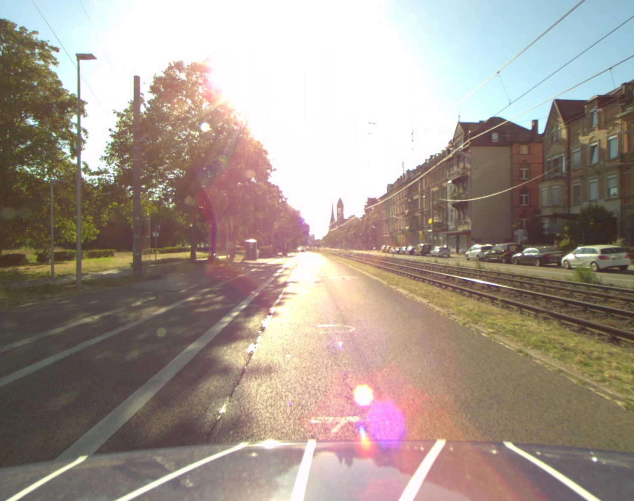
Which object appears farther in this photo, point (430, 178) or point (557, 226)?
point (430, 178)

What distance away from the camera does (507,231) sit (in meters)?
52.0

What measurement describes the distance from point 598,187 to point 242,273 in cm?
3565

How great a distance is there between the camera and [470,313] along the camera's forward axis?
8.35 m

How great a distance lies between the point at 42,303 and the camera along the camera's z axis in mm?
10804

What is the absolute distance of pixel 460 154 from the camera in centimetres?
5524

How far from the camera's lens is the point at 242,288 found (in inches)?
602

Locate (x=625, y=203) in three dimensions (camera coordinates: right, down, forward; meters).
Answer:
(27.47, -4.21, 34.24)

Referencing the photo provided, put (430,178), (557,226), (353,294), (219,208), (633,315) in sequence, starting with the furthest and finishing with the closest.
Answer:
(430,178) → (557,226) → (219,208) → (353,294) → (633,315)

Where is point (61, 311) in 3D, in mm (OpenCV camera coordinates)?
(-6733, 1595, 9971)

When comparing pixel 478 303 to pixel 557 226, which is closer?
pixel 478 303

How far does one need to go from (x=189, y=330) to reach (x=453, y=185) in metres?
57.8

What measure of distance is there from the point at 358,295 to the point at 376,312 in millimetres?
3084

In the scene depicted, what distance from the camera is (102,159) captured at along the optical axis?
2678cm

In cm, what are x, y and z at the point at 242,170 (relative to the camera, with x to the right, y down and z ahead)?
(-583, -636, 3013)

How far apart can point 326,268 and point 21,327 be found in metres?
18.8

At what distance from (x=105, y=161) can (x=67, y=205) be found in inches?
182

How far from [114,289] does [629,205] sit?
132 feet

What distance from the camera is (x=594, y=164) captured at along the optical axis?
37.7 metres

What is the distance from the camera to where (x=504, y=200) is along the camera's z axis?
52.0 m

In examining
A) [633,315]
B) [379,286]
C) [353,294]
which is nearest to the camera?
[633,315]

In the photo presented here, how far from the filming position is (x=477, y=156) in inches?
2039

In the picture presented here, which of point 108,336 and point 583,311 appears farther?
point 583,311
